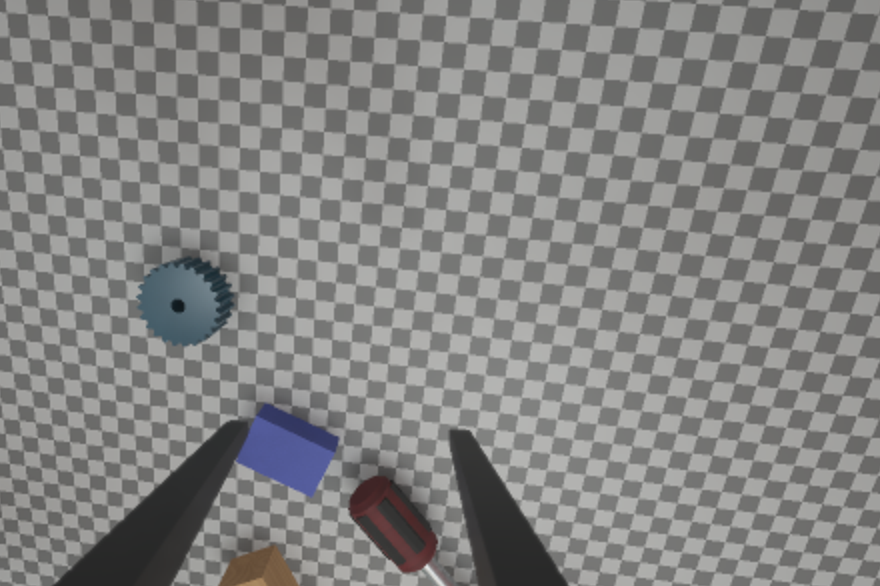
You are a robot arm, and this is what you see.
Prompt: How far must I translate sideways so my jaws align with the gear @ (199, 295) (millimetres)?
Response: 74 left

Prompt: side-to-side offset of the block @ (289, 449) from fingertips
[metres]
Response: 0.036 left

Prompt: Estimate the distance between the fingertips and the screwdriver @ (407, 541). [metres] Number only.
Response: 0.121

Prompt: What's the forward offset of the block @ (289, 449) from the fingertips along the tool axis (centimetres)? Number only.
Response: 8.5

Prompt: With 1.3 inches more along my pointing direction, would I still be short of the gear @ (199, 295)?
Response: yes

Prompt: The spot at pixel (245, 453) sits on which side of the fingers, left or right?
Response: left

